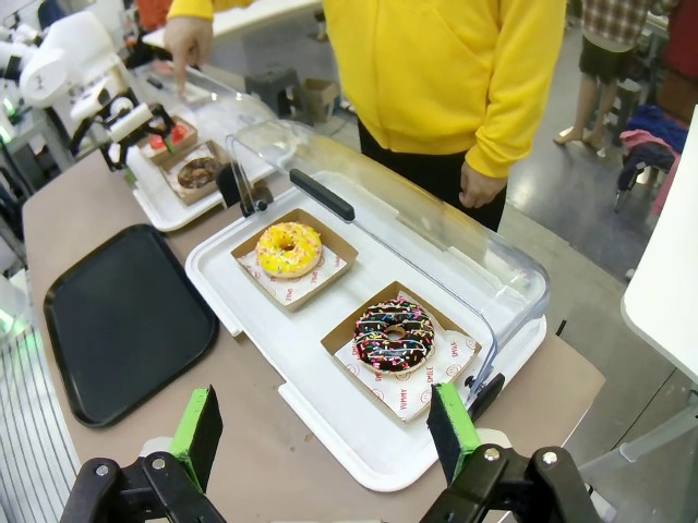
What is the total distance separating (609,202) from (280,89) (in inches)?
76.33

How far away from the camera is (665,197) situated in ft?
4.795

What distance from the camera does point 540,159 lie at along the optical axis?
200.0 cm

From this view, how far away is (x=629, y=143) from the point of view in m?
1.495

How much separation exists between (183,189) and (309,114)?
72.84 inches

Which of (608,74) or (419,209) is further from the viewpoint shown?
(608,74)

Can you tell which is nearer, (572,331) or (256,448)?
(256,448)

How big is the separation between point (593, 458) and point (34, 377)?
1.582m

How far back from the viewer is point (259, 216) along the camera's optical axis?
2.051ft

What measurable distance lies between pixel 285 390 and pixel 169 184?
0.525m

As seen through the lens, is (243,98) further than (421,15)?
Yes

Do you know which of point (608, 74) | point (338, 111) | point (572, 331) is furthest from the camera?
point (338, 111)

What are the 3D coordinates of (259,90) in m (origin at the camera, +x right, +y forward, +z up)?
(-0.516, 2.055, 1.017)

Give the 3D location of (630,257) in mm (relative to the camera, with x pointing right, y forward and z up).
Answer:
(1328, 1534, 55)

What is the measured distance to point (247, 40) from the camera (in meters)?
2.786

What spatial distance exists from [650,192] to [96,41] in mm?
2517

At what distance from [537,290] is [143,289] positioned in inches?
22.05

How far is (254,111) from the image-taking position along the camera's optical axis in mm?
551

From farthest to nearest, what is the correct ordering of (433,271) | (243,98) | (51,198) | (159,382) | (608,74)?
1. (608,74)
2. (51,198)
3. (243,98)
4. (159,382)
5. (433,271)

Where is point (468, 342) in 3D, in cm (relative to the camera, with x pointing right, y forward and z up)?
(14.1, 44.9, -8.7)

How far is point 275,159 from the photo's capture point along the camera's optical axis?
1.420 ft

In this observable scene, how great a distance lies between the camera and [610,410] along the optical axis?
1.122m

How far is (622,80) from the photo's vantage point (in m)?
1.609
